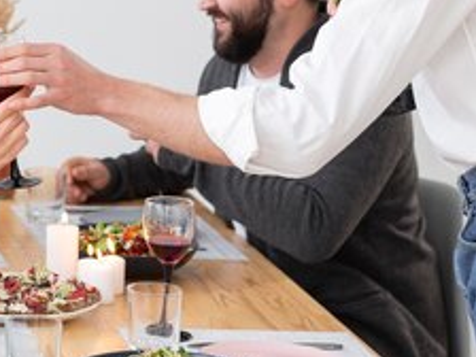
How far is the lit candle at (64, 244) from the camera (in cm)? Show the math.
Opposite edges: (65, 210), (63, 277)
Physical size ≈ 11.4 cm
Size in pixels = sqrt((65 - 63)^2 + (277 - 210)^2) = 67 px
Focal length ≈ 1640 px
Depth = focal length * physical size / size in pixels = 1640 * 11.4 / 67 = 279.0 cm
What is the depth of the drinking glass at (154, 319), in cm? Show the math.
Opposite edges: (153, 281), (153, 349)
Physical size ≈ 9.0 cm
Size in pixels = 349 - 281 = 68 px
Depth = focal length * physical size / size in pixels = 1640 * 9.0 / 68 = 217.1 cm
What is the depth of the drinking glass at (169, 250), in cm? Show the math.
Opposite edges: (167, 195), (167, 335)
Physical size ≈ 20.4 cm
Size in pixels = 335 - 195 = 140 px
Depth = focal length * physical size / size in pixels = 1640 * 20.4 / 140 = 239.0 cm
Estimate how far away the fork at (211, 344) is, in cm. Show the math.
Opposite edges: (188, 345), (343, 347)
Physical size ≈ 22.7 cm
Size in pixels = sqrt((343 - 188)^2 + (347 - 345)^2) = 155 px
Depth = focal length * physical size / size in pixels = 1640 * 22.7 / 155 = 240.2 cm
